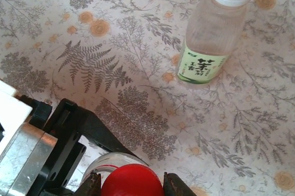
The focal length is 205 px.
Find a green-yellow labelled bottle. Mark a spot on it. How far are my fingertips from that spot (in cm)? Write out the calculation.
Where the fingertips would meet: at (132, 184), depth: about 9.6 cm
Green-yellow labelled bottle: at (210, 41), depth: about 23.1 cm
Ahead = object depth - fingertip depth = 23.1 - 9.6 = 13.5 cm
Right of the fingertips: about 9.2 cm
Down from the fingertips: about -11.7 cm
Total distance = sqrt(ahead^2 + right^2 + down^2) = sqrt(13.5^2 + 9.2^2 + (-11.7)^2) = 20.1 cm
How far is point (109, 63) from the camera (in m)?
0.39
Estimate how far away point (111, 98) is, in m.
0.37
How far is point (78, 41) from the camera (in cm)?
41.0
